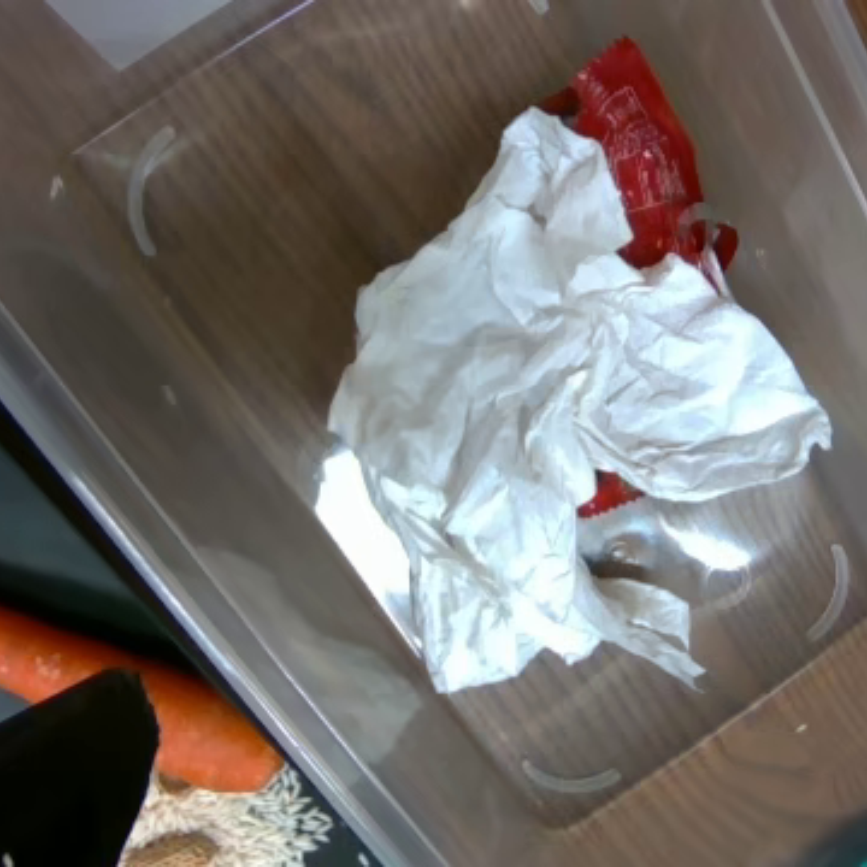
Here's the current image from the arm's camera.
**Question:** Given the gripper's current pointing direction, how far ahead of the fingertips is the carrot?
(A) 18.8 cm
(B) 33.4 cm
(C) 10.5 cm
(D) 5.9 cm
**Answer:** C

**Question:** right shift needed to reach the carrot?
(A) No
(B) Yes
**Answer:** A

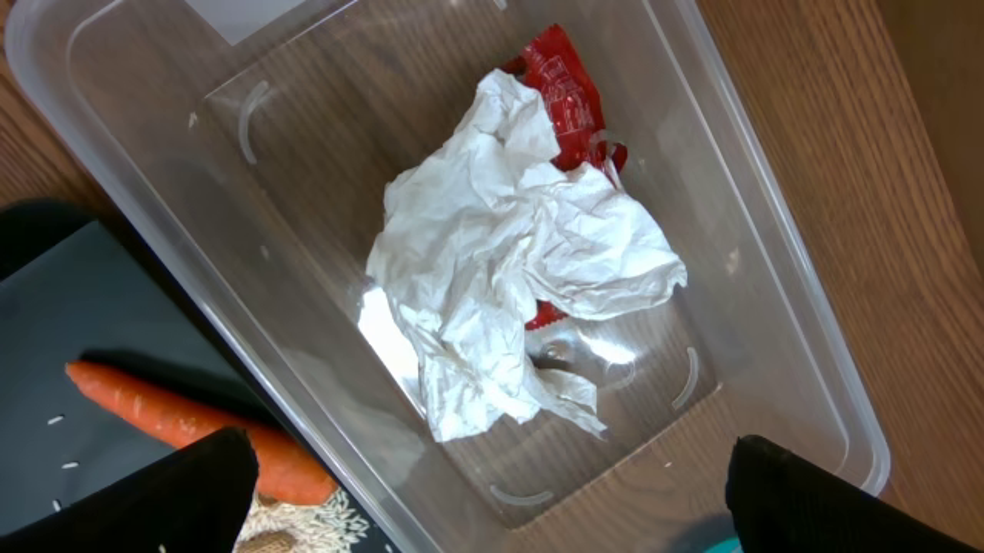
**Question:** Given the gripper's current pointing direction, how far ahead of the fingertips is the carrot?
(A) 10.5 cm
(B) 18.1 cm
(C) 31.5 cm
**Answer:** A

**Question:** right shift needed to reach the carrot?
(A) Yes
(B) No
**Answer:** B

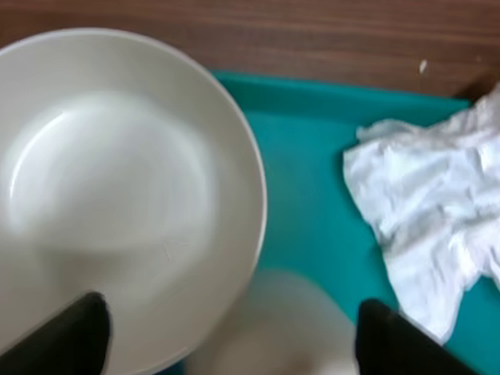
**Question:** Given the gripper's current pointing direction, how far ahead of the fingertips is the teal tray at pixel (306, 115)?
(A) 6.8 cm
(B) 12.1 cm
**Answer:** B

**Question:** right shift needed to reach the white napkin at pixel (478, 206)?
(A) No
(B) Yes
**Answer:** B

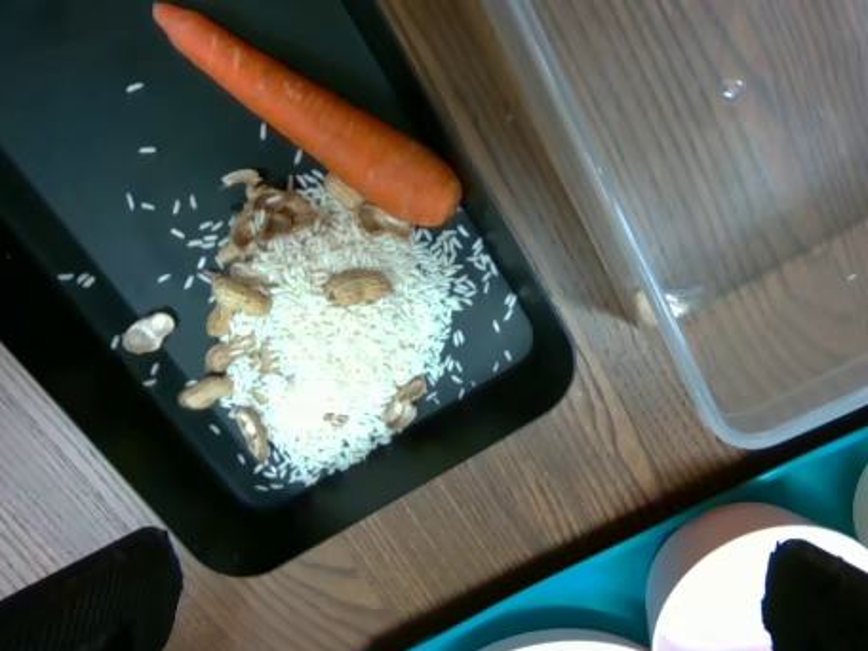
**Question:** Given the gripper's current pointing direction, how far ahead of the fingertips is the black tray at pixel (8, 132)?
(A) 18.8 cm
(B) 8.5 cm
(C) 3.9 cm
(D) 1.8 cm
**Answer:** A

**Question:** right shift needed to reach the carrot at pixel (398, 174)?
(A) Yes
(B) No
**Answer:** B

